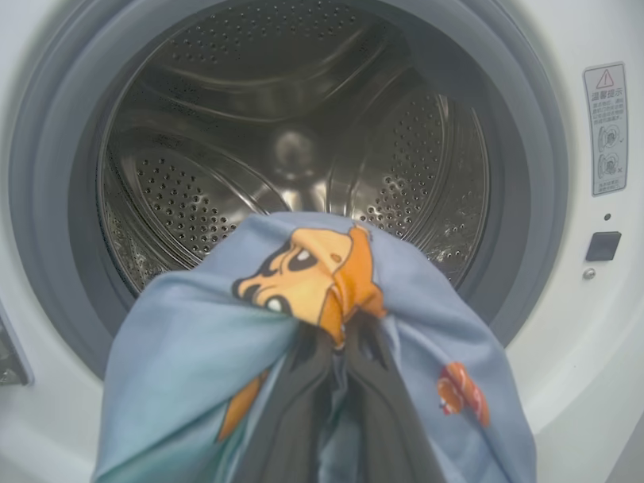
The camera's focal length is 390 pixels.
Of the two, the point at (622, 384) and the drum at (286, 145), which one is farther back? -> the drum at (286, 145)
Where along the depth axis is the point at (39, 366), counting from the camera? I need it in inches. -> 10 inches
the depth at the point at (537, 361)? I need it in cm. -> 31 centimetres
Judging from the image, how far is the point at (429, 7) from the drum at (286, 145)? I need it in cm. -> 36 centimetres
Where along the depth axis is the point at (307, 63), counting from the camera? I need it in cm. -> 48 centimetres
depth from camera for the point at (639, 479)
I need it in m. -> 0.56 metres
